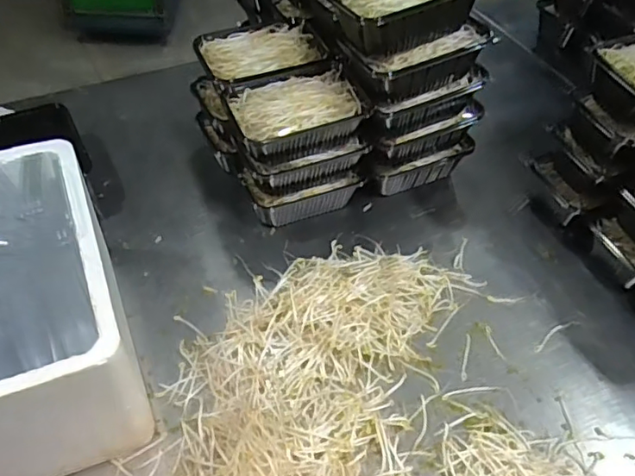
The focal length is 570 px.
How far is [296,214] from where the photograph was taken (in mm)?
847

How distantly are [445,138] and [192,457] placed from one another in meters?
0.562

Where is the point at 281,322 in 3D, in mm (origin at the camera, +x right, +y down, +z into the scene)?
(-46, 108, 717)

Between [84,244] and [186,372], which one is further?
[186,372]

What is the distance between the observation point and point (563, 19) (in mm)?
1167

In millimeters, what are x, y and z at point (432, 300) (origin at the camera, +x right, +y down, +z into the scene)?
(153, 84, 764)

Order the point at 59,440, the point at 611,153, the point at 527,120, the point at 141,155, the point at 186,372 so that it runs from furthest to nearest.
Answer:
the point at 527,120 → the point at 141,155 → the point at 611,153 → the point at 186,372 → the point at 59,440

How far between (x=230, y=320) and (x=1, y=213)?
0.297m

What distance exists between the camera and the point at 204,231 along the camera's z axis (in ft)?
2.700

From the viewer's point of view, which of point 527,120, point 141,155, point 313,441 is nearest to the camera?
point 313,441

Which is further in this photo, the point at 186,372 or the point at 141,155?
the point at 141,155

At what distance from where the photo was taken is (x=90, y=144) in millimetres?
924

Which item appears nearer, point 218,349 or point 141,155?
point 218,349

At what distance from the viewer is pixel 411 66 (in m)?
0.714

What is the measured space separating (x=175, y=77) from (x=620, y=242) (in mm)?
843

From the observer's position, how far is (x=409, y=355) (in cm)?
71.3

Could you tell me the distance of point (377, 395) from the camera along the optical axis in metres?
0.674

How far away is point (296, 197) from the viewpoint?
32.02 inches

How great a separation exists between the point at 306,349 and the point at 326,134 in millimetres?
276

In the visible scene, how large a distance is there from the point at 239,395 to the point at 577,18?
3.255ft

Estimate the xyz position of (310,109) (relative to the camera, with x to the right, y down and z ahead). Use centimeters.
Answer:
(-1.0, -16.5, 72.7)

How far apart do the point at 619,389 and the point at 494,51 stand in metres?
0.733

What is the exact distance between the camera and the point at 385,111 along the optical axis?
76.2 cm
